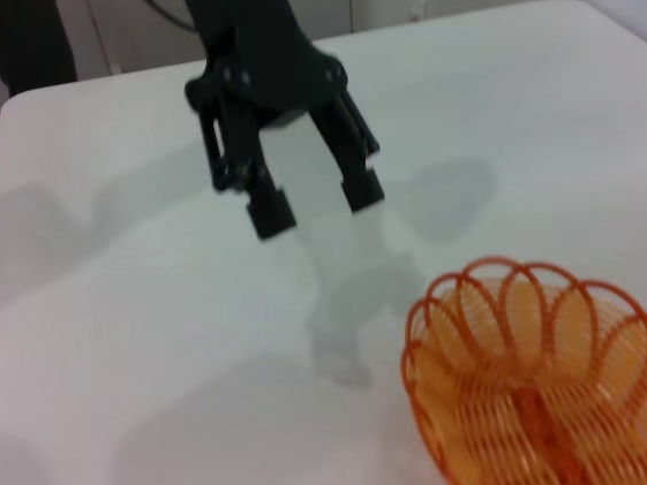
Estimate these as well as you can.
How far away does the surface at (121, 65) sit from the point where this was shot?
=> ~2.074 m.
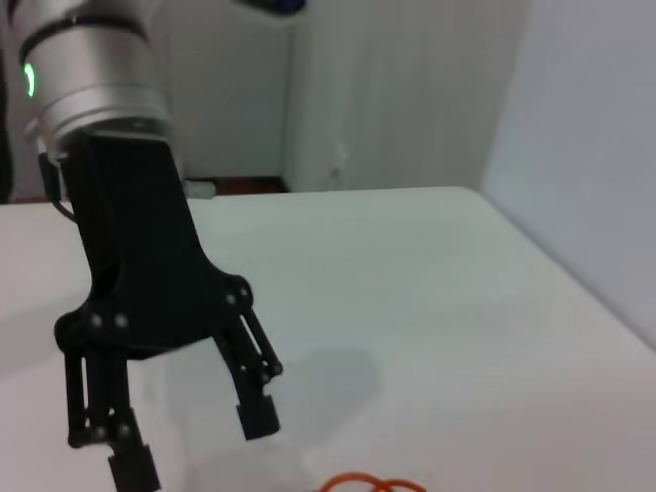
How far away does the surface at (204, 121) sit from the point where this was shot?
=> ~2.030 m.
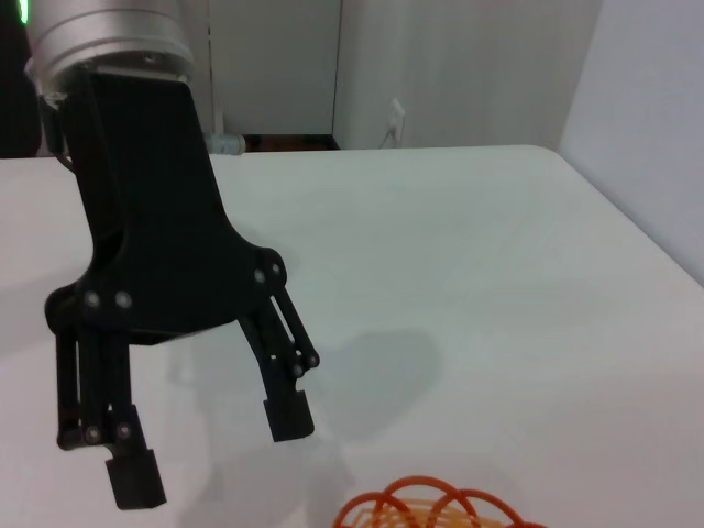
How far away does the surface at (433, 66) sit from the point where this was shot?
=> ~1.372 m.
